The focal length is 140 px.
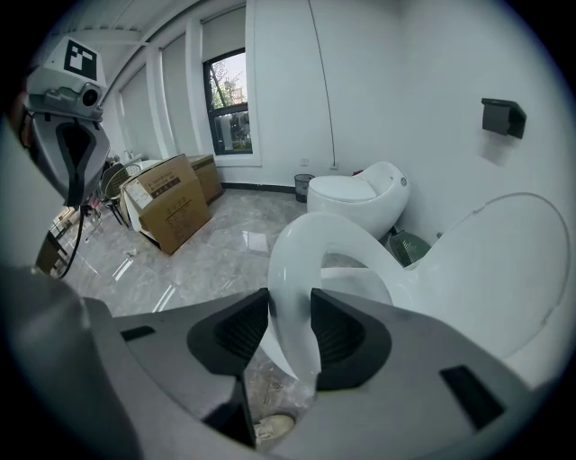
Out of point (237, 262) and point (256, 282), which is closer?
point (256, 282)

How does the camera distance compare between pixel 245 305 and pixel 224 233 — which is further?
pixel 224 233

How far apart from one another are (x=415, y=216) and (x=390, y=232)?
0.348m

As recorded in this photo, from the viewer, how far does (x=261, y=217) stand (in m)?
1.342

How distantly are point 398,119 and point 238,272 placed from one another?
76.96 inches

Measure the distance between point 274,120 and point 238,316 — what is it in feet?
5.484

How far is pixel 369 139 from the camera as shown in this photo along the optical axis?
1134mm

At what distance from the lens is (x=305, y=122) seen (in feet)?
3.956

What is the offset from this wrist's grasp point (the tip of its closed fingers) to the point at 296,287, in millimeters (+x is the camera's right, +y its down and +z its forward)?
(13, 4, 10)

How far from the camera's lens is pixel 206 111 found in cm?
144.5

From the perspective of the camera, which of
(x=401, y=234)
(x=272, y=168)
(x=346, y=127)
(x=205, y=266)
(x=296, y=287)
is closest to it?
(x=296, y=287)

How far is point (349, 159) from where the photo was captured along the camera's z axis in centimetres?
132.6

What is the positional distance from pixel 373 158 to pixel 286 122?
1002 millimetres

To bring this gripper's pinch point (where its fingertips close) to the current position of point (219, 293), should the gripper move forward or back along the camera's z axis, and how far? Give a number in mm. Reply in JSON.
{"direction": "forward", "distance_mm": 634}

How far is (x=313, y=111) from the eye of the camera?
1121mm

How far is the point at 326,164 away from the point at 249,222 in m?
1.044

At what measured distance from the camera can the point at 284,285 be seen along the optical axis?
0.376 ft

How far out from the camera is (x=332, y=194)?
30.63 inches

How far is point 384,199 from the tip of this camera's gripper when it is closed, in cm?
81.5

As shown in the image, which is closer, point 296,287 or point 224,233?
point 296,287

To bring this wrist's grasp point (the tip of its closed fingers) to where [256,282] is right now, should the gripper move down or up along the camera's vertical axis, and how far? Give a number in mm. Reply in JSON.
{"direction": "down", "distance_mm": 316}

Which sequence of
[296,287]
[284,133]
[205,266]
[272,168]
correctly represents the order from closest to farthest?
[296,287] < [205,266] < [284,133] < [272,168]

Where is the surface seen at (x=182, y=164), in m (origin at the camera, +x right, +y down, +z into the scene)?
(-0.876, -0.487, 0.891)

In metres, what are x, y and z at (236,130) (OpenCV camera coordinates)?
(-0.755, -1.332, 1.638)

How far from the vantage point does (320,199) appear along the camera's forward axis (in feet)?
2.665

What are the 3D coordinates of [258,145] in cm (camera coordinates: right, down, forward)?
(-36.2, -93.7, 145.5)

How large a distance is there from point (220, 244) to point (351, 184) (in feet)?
3.607
